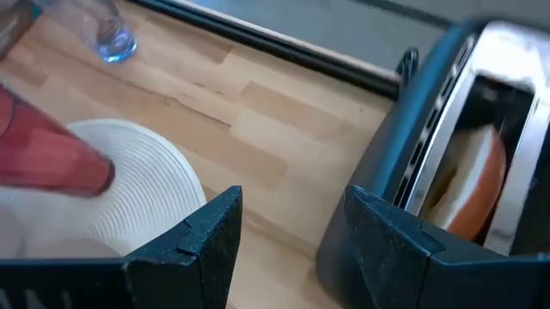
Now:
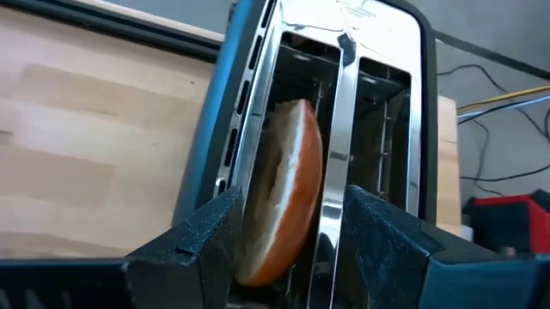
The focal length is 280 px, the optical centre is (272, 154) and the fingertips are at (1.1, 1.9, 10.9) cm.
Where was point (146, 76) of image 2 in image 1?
[326, 100]
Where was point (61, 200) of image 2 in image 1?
[247, 178]
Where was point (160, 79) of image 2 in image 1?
[338, 104]
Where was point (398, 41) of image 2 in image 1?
out of view
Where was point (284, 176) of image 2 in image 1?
[463, 185]
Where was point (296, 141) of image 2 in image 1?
[477, 159]
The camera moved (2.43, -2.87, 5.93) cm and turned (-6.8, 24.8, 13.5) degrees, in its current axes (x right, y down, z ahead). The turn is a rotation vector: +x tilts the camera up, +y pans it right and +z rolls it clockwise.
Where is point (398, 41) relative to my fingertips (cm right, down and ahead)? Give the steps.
Match in image 1: out of view, so can't triangulate
Depth by eye ≈ 16.3 cm
Right of the camera = (x - centre x) × depth / focal length = (398 - 272) × 16.3 / 280 = 7.3 cm
Down from the camera = (y - centre y) × depth / focal length = (41 - 154) × 16.3 / 280 = -6.6 cm
Offset = (right, down, depth) - fingertips = (7.3, -6.6, 16.3) - (1.1, 1.9, 10.9) = (6.2, -8.5, 5.4) cm
Is that point where the fingertips would close? no
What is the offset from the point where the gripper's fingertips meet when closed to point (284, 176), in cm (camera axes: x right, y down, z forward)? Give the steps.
Match in image 1: (463, 185)
Lens distortion: small
Corrected for the turn = (463, 185) rotated by (6.8, -24.8, -13.5) degrees = (318, 124)
Parallax in y = 124 - 176 = -52 px
Pixels from centre = 124 - 154 = -30 px
Depth = (focal length × move down - pixels from centre × move ahead) / parallax = (280 × (-2.87) - (-30) × 5.93) / (-52) = (-803.6 - (-177.9)) / (-52) = -625.7 / (-52) = 12.0 cm
Right of the camera = (x - centre x) × depth / focal length = (284 - 272) × 12.0 / 280 = 0.5 cm
Down from the camera = (y - centre y) × depth / focal length = (176 - 154) × 12.0 / 280 = 0.9 cm
Offset = (right, down, depth) - fingertips = (0.5, 0.9, 12.0) - (1.1, 1.9, 10.9) = (-0.6, -1.0, 1.1) cm
Is that point where the fingertips would close? maybe
